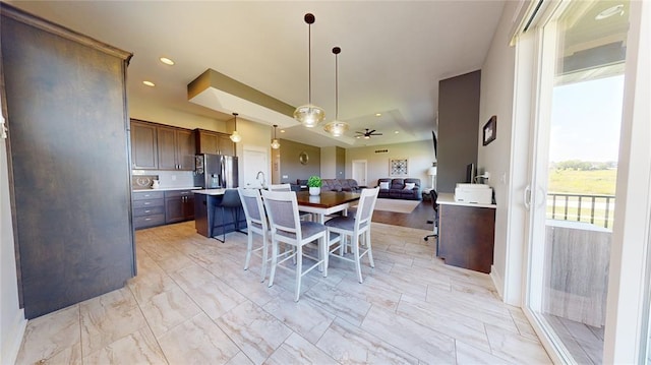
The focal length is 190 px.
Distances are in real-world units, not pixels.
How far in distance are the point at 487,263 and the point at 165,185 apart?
6.04 meters

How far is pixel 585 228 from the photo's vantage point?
119 centimetres

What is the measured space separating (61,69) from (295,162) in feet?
23.8

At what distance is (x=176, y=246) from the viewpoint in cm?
286

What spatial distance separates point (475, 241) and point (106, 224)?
360cm

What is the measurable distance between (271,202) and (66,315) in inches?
67.7

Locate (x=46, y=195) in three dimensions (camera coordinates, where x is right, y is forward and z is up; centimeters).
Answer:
(-210, 145, -10)

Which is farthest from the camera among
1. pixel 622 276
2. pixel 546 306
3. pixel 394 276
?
pixel 394 276

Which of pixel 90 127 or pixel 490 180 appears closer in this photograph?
pixel 90 127

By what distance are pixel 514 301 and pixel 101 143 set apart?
368 cm

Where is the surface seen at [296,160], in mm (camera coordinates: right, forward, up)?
(-1317, 8750, 1017)

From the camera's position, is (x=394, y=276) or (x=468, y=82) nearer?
(x=394, y=276)

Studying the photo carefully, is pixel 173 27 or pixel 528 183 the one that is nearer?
pixel 528 183

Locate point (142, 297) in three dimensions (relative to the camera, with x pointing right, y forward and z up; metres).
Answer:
(-1.60, 1.69, -1.01)

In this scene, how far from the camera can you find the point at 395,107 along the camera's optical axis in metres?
4.51

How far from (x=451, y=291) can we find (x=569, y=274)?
0.77m

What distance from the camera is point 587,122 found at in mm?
1104

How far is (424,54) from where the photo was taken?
255cm

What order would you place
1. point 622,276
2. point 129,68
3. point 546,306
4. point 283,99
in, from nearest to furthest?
point 622,276 → point 546,306 → point 129,68 → point 283,99

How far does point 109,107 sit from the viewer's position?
168 centimetres

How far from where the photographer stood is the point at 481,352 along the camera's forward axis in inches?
45.5

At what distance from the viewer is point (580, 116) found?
3.79 feet

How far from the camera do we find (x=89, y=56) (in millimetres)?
1581
